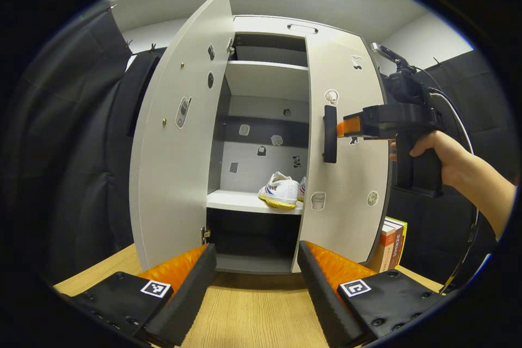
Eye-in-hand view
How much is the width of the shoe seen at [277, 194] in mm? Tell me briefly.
I'd estimate 84 mm.
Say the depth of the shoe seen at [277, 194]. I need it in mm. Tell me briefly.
Estimated at 397 mm.
